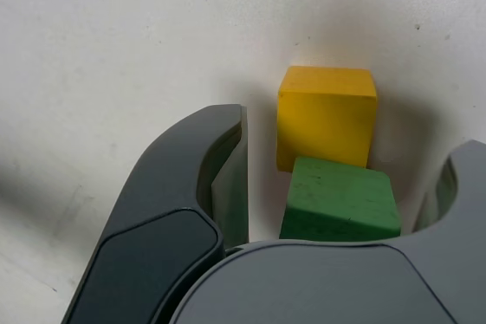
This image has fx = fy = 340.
Let's figure out how wide the yellow cube @ (327, 105) is. Round it.
=> 4 cm.
From where this photo was taken, how far away is the yellow cube @ (327, 105)? Round it.
=> 14 cm.
